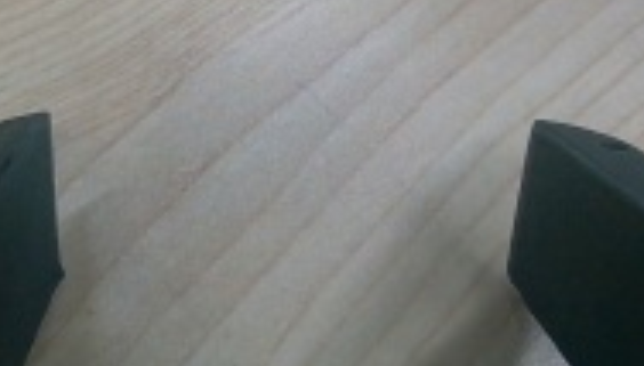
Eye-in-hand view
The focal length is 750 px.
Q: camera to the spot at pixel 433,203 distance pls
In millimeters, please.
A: It's about 120 mm away.
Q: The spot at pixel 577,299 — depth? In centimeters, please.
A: Close to 8.7 cm.
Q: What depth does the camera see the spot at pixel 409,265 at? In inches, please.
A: 4.5 in from the camera.
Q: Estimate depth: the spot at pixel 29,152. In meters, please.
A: Approximately 0.080 m.
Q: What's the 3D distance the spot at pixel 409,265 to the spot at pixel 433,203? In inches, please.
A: roughly 0.4 in
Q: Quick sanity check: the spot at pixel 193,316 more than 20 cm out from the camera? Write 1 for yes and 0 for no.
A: 0
